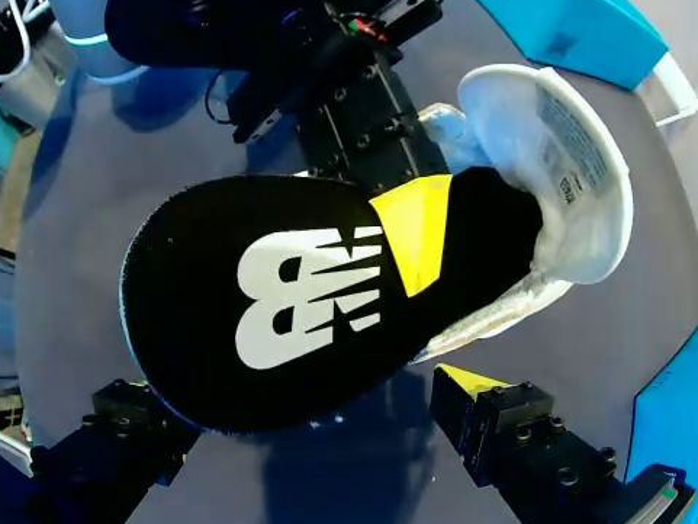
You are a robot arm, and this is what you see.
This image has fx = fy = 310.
Would you say point (x=391, y=447) or point (x=402, y=199) is farther from the camera? Tell me briefly.
Point (x=391, y=447) is more distant.
Tell which is farther away: point (x=423, y=402) or point (x=505, y=401). Tell me briefly.
Point (x=423, y=402) is deeper.
Point (x=277, y=471) — depth? Tell me briefly.
Looks like 173 millimeters.
How much distance separates the camera from point (x=103, y=279)? Tell me briefly.
Depth: 193 millimeters.
i need the depth for point (x=401, y=100)
Tell me briefly.
Looks like 90 millimeters.
